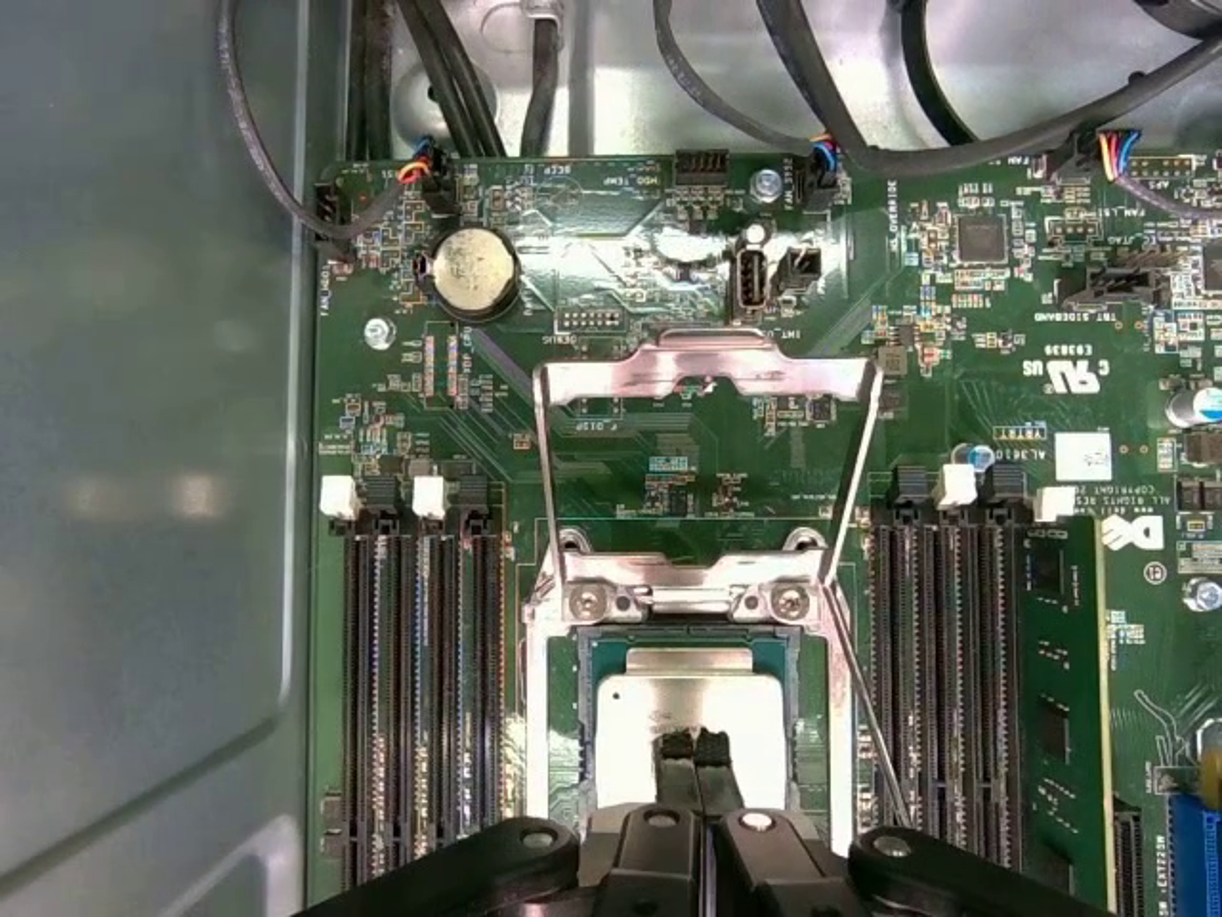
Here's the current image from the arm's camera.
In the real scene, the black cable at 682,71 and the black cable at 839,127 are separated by 39 mm, point to point.
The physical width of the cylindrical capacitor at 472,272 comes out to 22 mm.
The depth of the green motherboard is 161 mm.
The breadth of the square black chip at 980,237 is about 11 mm.
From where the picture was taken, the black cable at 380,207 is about 172 mm away.
